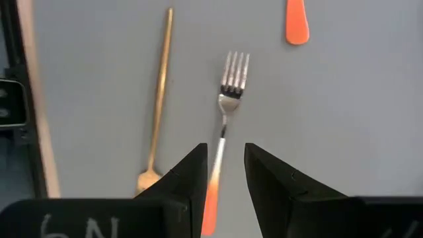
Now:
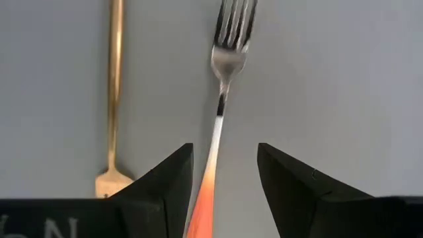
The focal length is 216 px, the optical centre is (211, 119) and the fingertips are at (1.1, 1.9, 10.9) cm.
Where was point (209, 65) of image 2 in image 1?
[217, 104]
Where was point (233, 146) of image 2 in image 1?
[232, 159]
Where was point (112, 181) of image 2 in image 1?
[149, 179]
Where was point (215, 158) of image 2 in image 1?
[219, 166]
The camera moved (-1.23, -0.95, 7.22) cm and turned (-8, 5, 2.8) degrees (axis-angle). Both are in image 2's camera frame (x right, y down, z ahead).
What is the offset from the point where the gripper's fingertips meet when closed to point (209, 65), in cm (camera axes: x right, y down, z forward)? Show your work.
Same point in image 1: (217, 104)
Lens distortion: small, but the shift is too small to rely on once the turn is undone
Depth by eye ≈ 13.4 cm
Right of the camera = (x - centre x) · depth / focal length = (209 - 211) · 13.4 / 216 = -0.1 cm
Down from the camera = (y - centre y) · depth / focal length = (65 - 119) · 13.4 / 216 = -3.4 cm
Offset = (right, down, depth) - fingertips = (-0.1, -3.4, 13.4) - (1.1, 1.9, 10.9) = (-1.2, -5.3, 2.5) cm
Between the fingers? no
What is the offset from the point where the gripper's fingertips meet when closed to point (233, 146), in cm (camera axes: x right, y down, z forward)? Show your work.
Same point in image 1: (232, 159)
Lens distortion: small
Corrected for the turn = (232, 159) rotated by (8, -5, -2.8) degrees = (214, 128)
Shift in x = 214 - 233 = -19 px
Pixels from centre = 214 - 211 = 3 px
Depth = (focal length · move right - pixels from centre · move ahead) / shift = (216 · (-1.23) - 3 · 7.22) / (-19) = (-265.68 - 21.66) / (-19) = -287.34 / (-19) = 15.1 cm
Right of the camera = (x - centre x) · depth / focal length = (233 - 211) · 15.1 / 216 = 1.5 cm
Down from the camera = (y - centre y) · depth / focal length = (146 - 119) · 15.1 / 216 = 1.9 cm
Offset = (right, down, depth) - fingertips = (1.5, 1.9, 15.1) - (1.1, 1.9, 10.9) = (0.4, 0.0, 4.2) cm
Between the fingers? no
